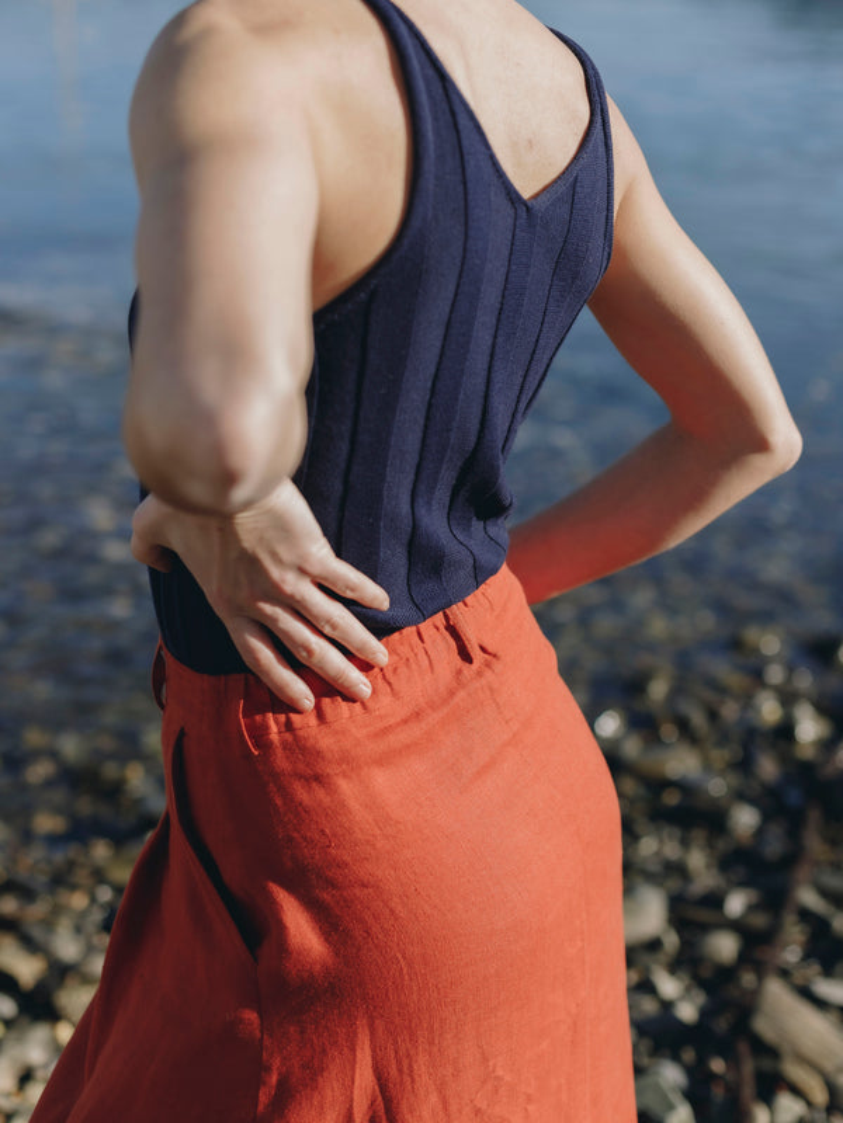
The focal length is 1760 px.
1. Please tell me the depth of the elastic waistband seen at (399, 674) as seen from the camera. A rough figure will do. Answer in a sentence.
Along the camera's viewing axis, the elastic waistband seen at (399, 674) is 123 cm out.
